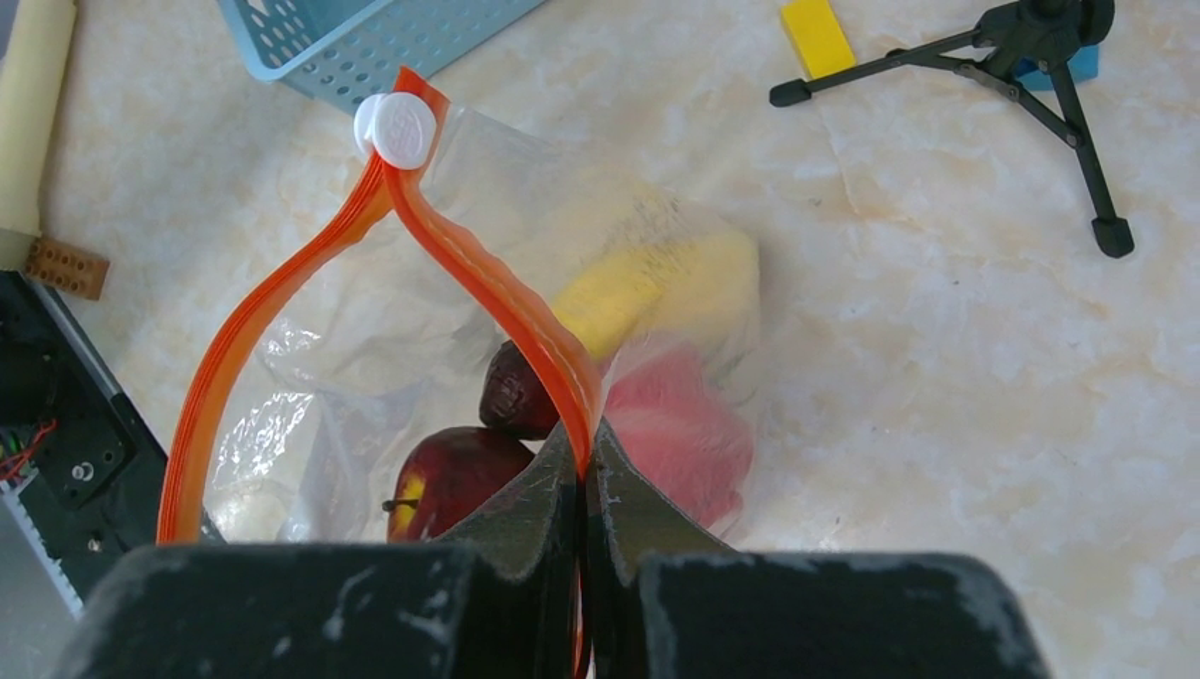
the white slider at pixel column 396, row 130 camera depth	12.8cm
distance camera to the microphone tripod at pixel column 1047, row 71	28.1cm
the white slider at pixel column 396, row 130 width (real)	1.6cm
